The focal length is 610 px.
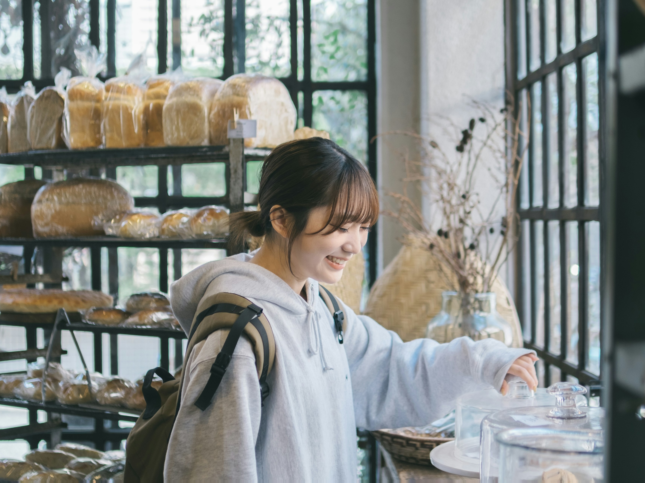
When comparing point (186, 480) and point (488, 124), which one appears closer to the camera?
point (186, 480)

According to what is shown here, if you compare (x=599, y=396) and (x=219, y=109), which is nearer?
(x=599, y=396)

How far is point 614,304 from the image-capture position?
469mm

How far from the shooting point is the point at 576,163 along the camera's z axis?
2.01m

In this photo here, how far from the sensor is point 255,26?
299cm

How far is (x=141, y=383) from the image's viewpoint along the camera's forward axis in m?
2.28

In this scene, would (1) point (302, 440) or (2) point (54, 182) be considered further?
(2) point (54, 182)

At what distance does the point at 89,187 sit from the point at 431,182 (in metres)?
1.42

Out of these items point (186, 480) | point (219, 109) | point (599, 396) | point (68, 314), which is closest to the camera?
point (186, 480)

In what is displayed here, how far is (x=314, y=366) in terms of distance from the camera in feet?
4.13

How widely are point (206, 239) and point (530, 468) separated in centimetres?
142

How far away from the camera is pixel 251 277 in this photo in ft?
4.02

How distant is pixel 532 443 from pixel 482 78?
2074 millimetres

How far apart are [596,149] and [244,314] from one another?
50.8 inches

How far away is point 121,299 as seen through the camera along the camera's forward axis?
10.2 ft

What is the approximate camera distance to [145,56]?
2357 millimetres

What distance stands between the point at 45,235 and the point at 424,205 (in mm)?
1582

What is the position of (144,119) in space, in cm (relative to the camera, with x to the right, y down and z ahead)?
(-65, -45, 221)

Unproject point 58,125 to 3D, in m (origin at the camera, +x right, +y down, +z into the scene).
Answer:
(-1.01, -0.44, 2.32)

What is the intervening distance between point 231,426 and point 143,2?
2593mm

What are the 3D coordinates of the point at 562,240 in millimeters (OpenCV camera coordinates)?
(822, -3, 2090)

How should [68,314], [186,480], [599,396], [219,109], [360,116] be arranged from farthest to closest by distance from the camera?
[360,116], [68,314], [219,109], [599,396], [186,480]

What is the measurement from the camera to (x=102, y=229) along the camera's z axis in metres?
2.35
